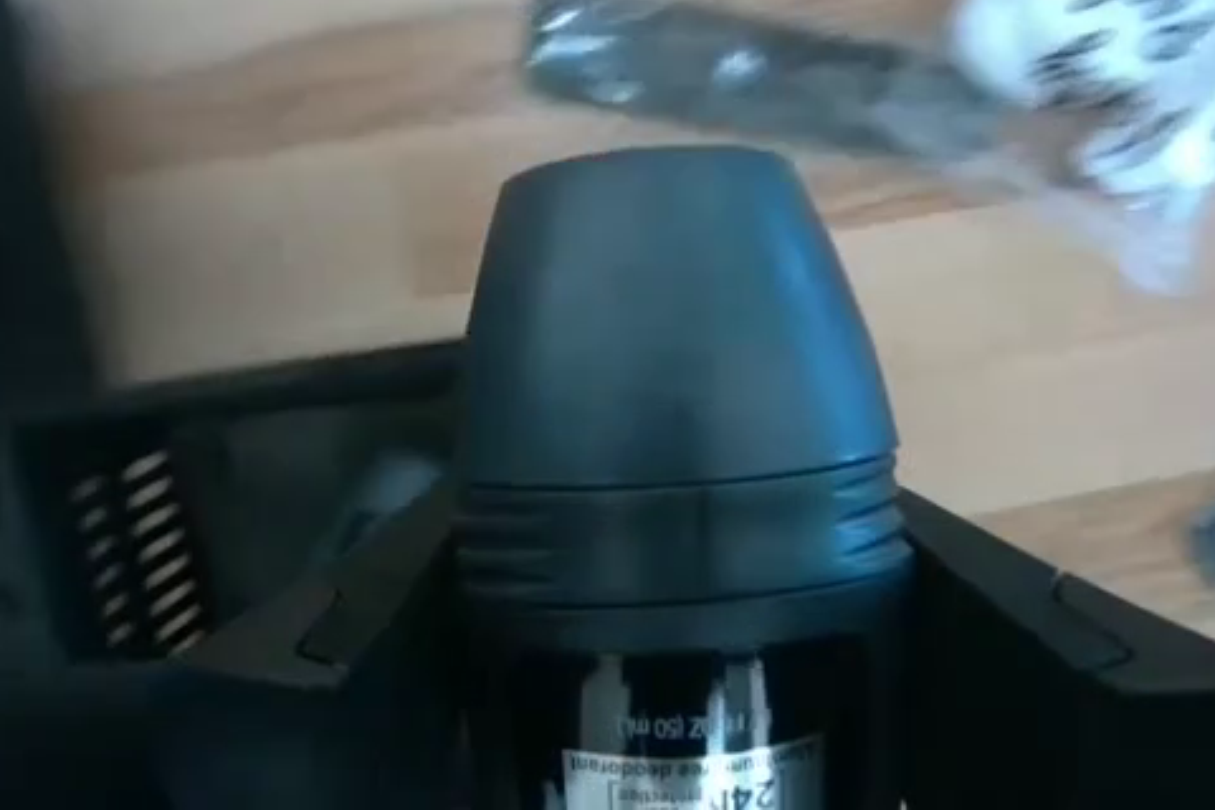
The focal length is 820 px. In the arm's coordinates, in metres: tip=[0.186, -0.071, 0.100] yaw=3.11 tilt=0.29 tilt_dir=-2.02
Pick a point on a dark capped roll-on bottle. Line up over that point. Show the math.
Dark capped roll-on bottle: pixel (672, 497)
Going straight down, the gripper lands at: (673, 504)
Offset right in the image ≈ -0.008 m
Offset up in the image ≈ 0.011 m
Image right, in the arm's axes = (cos(yaw), sin(yaw)) = (cos(3.11), sin(3.11)) = (-1.000, 0.032)
Image up, in the arm's axes = (-sin(yaw), cos(yaw)) = (-0.032, -1.000)
Move = offset right × image right + offset up × image up = -0.008 × (-1.000, 0.032) + 0.011 × (-0.032, -1.000) = (0.008, -0.011) m
New position = tip + move = (0.186, -0.071) + (0.008, -0.011) = (0.194, -0.082) m
Distance to move = √(0.008² + (-0.011)²) = 0.014 m
Lined up already (within 0.02 m)? 0.014 < 0.02, so yes
